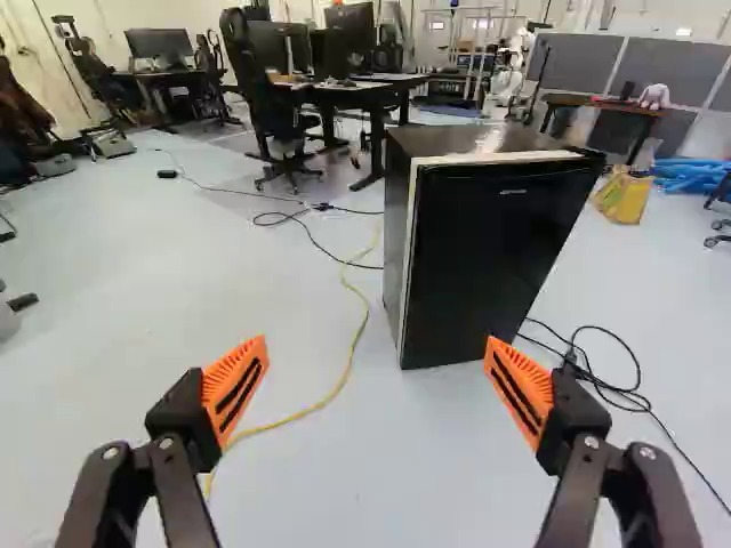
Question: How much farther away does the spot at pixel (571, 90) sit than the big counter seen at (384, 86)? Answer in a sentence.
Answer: The spot at pixel (571, 90) sits 96 centimetres further back.

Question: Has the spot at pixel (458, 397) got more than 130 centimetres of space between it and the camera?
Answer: nope

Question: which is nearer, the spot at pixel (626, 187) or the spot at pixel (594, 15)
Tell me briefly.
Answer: Should be the spot at pixel (626, 187).

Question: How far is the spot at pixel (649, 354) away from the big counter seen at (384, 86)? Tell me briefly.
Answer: About 222 centimetres.

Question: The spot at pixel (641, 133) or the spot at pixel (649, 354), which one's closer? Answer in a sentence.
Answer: It's the spot at pixel (649, 354).

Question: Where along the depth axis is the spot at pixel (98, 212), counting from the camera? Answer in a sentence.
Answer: I'd estimate 223 centimetres.

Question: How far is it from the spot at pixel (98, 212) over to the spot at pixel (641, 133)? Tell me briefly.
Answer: Looks like 504 centimetres.

